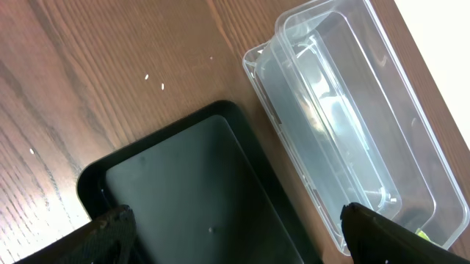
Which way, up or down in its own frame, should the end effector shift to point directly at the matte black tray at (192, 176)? down
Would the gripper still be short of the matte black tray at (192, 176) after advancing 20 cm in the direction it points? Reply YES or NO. NO
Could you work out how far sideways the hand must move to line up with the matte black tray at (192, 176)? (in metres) 0.054 to the left
